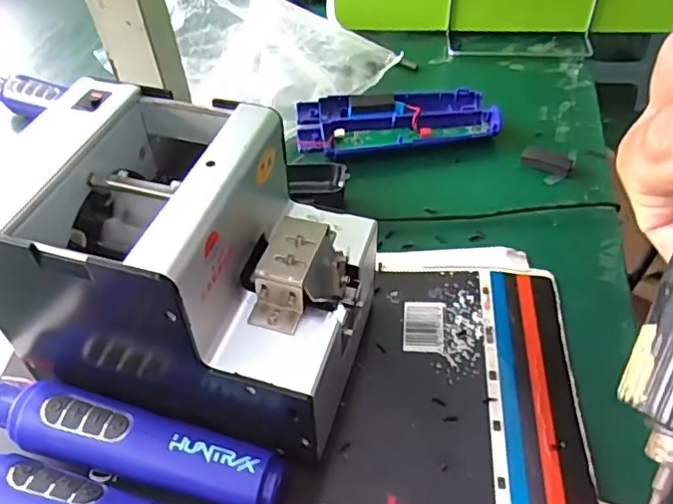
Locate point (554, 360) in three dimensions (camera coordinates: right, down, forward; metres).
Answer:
(0.136, 0.067, 0.370)

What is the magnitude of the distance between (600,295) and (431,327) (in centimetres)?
12.2

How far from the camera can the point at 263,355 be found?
306 mm

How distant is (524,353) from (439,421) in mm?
71

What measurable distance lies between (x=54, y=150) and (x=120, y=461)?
0.555 ft

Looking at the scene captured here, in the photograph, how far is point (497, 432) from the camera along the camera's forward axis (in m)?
0.33

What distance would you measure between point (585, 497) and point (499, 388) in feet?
0.23

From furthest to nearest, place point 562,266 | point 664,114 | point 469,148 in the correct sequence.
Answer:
point 469,148 > point 562,266 > point 664,114

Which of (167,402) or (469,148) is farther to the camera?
(469,148)

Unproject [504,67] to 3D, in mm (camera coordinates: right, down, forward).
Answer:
(170, -187, 600)

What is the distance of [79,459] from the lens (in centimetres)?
31.3

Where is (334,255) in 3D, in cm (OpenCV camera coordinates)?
(-0.1, 0.2, 32.2)

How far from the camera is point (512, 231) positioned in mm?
443

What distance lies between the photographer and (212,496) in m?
0.30

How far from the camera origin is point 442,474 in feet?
1.06

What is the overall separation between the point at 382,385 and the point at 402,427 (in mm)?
28

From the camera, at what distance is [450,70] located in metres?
0.61

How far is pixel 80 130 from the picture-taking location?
1.023 feet

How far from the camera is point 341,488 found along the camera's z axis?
31.9 centimetres

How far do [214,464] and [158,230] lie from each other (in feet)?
0.40

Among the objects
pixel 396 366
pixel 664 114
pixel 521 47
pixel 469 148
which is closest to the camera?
pixel 664 114

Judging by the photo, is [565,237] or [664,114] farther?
[565,237]

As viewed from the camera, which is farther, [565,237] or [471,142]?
[471,142]
